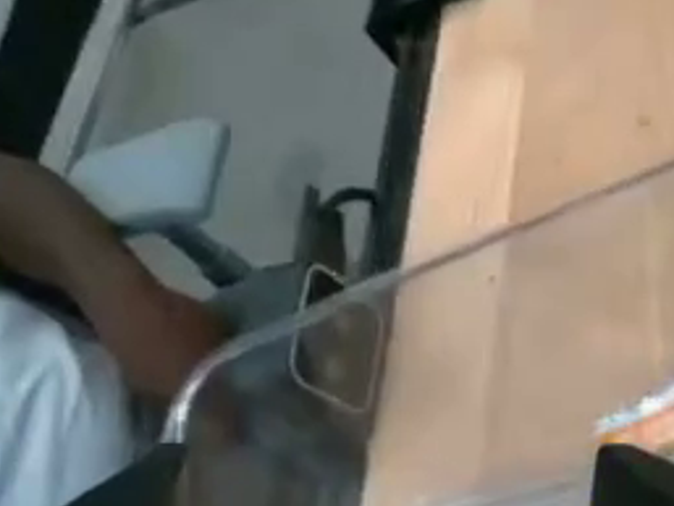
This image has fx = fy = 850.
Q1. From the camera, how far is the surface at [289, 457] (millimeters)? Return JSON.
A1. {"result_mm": 292}

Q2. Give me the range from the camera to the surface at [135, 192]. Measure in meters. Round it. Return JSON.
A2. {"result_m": 0.75}

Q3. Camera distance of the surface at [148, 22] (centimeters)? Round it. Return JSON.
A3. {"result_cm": 249}

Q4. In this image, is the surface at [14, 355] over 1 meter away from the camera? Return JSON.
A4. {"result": false}

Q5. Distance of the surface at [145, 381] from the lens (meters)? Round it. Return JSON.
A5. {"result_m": 0.67}

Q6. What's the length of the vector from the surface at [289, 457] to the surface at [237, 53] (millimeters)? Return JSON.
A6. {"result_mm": 1942}

